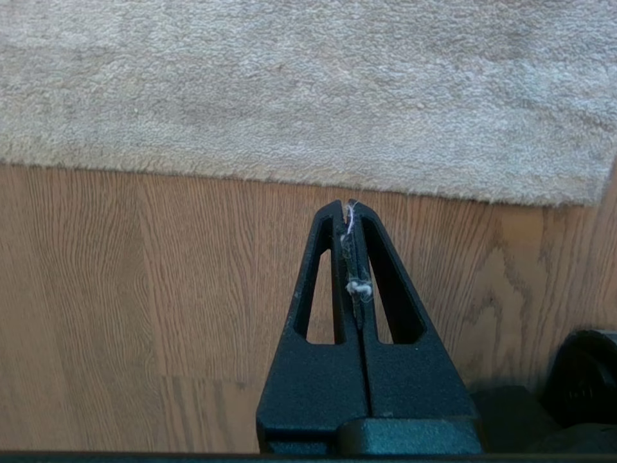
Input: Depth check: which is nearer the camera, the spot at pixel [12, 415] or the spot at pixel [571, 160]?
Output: The spot at pixel [571, 160]
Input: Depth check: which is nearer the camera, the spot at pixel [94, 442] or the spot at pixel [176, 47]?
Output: The spot at pixel [176, 47]
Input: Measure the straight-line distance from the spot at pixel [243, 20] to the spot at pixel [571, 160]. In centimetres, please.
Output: Approximately 33.3 centimetres
